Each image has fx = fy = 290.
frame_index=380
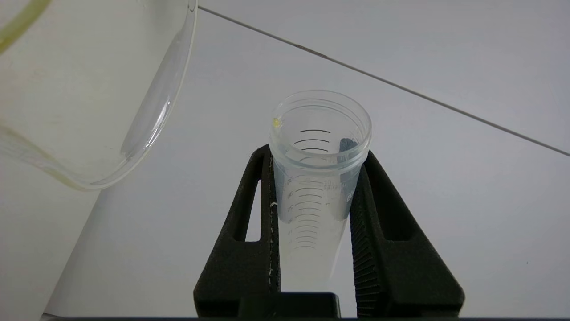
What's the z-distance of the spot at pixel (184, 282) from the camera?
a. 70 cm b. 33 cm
b. 33 cm

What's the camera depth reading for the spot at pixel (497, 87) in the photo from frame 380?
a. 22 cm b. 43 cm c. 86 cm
b. 43 cm

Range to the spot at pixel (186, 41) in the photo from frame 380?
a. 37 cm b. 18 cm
a. 37 cm

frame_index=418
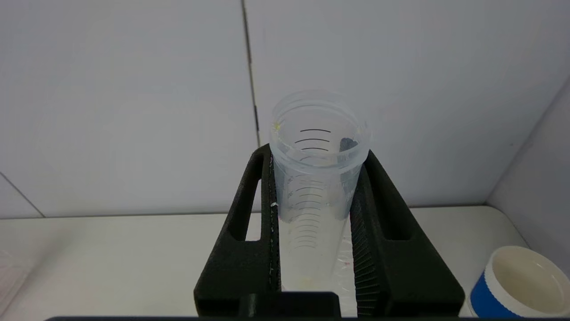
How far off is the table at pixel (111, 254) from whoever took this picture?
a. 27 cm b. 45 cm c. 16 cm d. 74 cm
b. 45 cm

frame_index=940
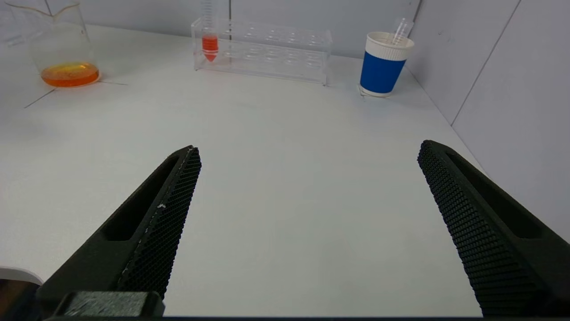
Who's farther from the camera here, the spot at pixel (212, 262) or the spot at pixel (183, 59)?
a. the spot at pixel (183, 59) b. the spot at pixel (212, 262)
a. the spot at pixel (183, 59)

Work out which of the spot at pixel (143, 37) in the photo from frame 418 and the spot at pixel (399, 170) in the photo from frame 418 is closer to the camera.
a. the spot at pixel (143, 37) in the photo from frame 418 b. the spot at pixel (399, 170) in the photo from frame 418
a. the spot at pixel (143, 37) in the photo from frame 418

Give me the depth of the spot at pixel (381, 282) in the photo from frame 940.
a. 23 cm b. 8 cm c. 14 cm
a. 23 cm

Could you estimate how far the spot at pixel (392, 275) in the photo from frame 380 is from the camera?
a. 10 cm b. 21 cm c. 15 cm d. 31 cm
a. 10 cm

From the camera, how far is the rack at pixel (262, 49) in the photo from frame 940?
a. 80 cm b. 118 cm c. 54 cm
c. 54 cm

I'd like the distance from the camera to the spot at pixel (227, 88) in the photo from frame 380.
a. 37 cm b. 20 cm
a. 37 cm

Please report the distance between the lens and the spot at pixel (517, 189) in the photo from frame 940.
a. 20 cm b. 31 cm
b. 31 cm

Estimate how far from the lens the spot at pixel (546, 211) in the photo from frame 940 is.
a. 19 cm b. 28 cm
b. 28 cm

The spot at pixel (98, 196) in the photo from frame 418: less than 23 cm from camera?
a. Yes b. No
b. No

